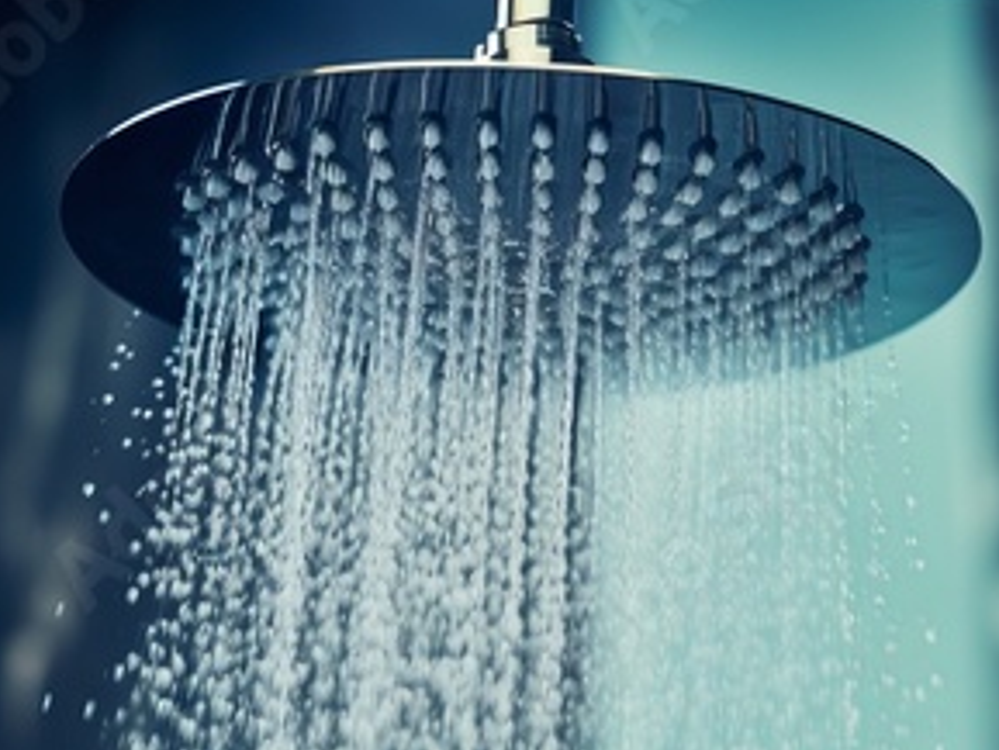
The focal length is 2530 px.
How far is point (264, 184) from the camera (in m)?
0.68
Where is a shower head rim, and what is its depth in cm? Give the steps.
Location: (164, 302)
Edges: (67, 177), (966, 198)
Size in the image = √((966 − 67)² + (198 − 177)²) = 899 px
True size ≈ 25.0 cm
Depth = focal length × true size ÷ size in the image = 2530 × 25.0 ÷ 899 = 70.4 cm
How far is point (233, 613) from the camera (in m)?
1.07
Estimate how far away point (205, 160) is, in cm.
67.4
